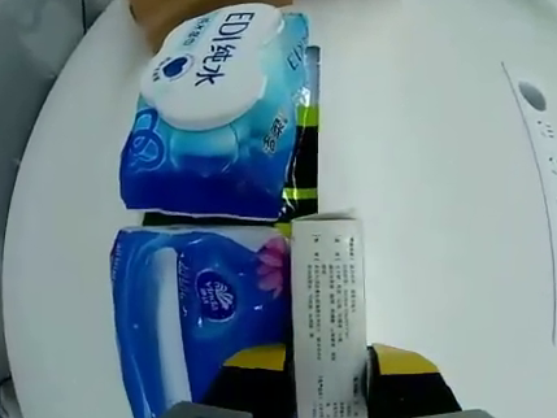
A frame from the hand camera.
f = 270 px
Of the slim white printed carton seen at 330,340 and the spot at 539,338, the one sitting further away is the spot at 539,338.
Between the spot at 518,152 and the spot at 521,57, the object deeper in the scene is the spot at 521,57.
Comparing the spot at 201,204 with the spot at 458,30, the nearer to the camera is the spot at 201,204.
